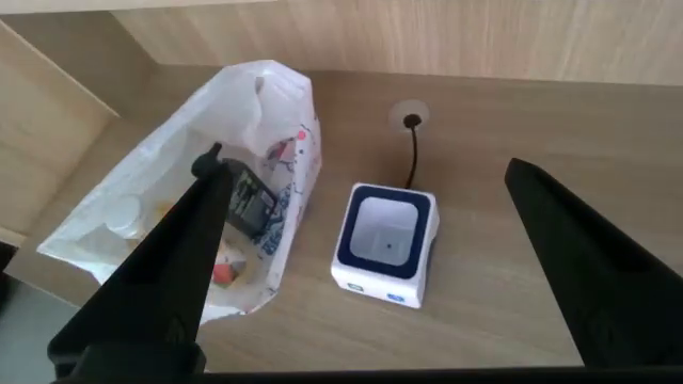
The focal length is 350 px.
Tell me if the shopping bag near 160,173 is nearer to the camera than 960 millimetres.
Yes.
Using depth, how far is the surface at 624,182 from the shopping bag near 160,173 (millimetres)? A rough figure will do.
522 millimetres.
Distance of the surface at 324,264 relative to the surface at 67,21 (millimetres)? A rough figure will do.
583 millimetres.
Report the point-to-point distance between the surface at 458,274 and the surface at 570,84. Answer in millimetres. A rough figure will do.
297 millimetres.
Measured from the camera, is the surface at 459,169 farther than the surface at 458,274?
Yes.
